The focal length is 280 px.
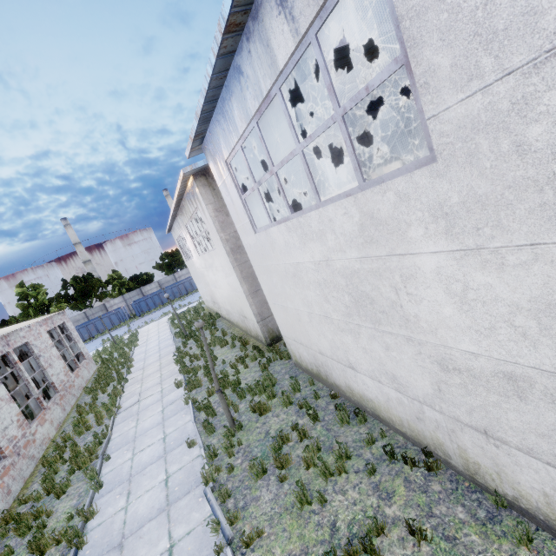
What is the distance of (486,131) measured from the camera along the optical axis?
7.70ft

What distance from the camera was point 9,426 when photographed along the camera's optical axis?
10352mm

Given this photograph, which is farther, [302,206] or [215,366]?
[215,366]

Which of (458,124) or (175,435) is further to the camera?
(175,435)

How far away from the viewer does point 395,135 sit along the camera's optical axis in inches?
457

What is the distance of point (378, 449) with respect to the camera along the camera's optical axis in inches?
222

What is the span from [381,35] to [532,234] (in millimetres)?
8062

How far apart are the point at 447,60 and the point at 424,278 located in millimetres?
2238

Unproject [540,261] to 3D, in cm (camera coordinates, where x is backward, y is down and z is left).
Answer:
(-241, -14, -228)

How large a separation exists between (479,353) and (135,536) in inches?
301

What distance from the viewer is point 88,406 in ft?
47.5

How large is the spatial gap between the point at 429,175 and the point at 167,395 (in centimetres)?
1261

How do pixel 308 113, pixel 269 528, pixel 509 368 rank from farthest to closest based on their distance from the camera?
pixel 308 113
pixel 269 528
pixel 509 368

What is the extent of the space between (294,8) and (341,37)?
13.6 feet

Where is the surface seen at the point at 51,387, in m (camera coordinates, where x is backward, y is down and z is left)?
(-14.63, 5.78, 11.91)

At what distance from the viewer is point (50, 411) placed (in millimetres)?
13234

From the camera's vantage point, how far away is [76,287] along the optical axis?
4750 centimetres

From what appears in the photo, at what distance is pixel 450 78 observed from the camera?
2.41 m

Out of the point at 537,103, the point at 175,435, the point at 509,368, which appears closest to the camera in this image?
the point at 537,103

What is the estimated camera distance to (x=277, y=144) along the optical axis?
9281 mm

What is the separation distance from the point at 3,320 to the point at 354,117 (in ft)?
191

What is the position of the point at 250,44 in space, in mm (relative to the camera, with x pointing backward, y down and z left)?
(-4504, -3779, 443)

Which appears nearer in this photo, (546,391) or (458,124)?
(458,124)
